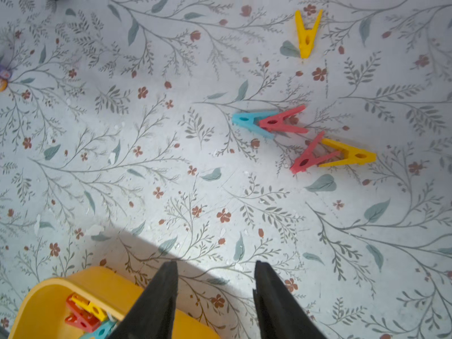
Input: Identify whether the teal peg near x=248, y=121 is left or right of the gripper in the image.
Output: Right, as far as I can tell.
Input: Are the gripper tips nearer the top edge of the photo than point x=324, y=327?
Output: Yes.
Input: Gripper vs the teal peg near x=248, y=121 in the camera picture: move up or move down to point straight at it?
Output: Camera frame says up.
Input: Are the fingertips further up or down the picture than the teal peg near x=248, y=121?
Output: The fingertips are further down in the picture.
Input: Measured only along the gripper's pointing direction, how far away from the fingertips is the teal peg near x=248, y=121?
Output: Estimated 168 millimeters.
